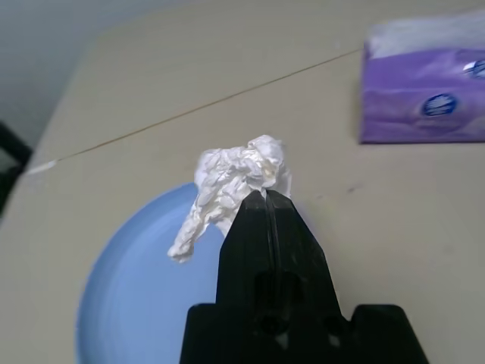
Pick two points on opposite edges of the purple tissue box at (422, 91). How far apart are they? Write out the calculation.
Physical size ≈ 7.7 cm
Edges: (422, 51), (422, 142)
Size in pixels = 142 − 51 = 91 px
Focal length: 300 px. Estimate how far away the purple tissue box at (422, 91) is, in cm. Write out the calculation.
Distance = focal length × physical size / size in pixels = 300 × 7.7 / 91 = 25.4 cm
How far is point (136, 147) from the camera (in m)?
0.408
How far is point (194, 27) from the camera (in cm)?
64.0
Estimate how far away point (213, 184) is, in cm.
13.1
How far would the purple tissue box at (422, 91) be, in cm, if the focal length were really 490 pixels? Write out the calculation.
Distance = focal length × physical size / size in pixels = 490 × 7.7 / 91 = 41.5 cm
